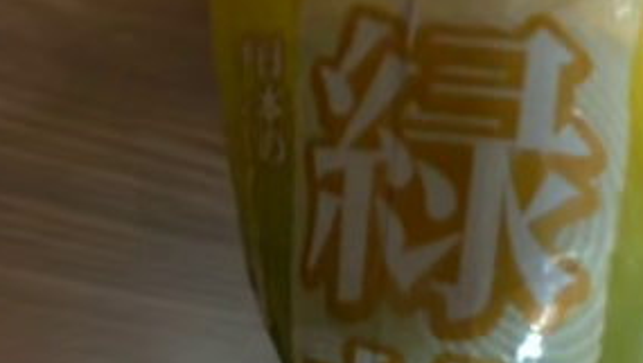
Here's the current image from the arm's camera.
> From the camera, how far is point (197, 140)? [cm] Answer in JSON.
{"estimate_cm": 17}
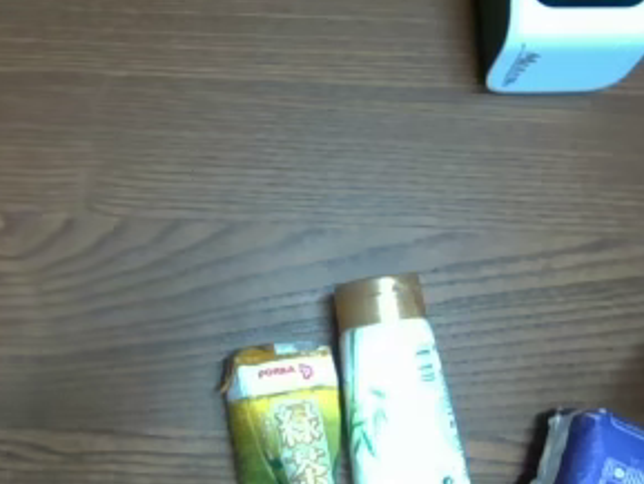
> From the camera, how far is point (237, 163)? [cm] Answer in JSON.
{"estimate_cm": 44}
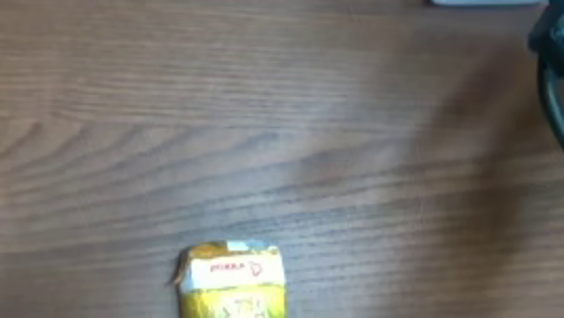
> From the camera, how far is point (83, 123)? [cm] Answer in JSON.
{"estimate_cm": 41}
